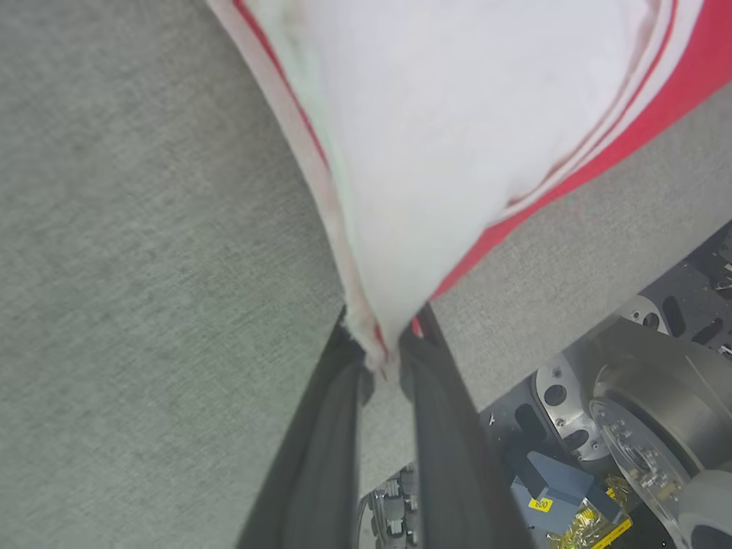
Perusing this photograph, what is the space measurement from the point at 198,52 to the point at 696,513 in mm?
365

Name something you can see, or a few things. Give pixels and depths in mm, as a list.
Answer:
- yellow sticker (541, 505): 466 mm
- blue box (565, 481): 465 mm

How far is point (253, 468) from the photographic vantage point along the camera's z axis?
0.512ft

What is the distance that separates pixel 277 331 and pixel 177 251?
42mm

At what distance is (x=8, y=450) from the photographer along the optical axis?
13.6 centimetres

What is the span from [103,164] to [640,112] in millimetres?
178

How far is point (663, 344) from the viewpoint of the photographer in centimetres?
34.2

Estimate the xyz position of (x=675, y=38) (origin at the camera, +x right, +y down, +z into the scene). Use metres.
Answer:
(0.104, -0.080, 0.109)

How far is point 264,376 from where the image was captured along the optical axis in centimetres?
14.3

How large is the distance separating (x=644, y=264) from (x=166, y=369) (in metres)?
0.207

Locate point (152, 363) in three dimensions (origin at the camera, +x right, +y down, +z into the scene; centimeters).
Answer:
(-7.2, 3.0, 13.4)

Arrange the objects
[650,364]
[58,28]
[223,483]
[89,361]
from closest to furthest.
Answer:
[58,28], [89,361], [223,483], [650,364]

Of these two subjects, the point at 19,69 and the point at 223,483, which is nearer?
the point at 19,69

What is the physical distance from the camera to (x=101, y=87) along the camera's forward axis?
0.110m

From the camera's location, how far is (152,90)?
0.366 feet

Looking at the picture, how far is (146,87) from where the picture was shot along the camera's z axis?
0.365 ft

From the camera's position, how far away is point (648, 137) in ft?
0.442

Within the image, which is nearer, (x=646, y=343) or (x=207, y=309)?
(x=207, y=309)
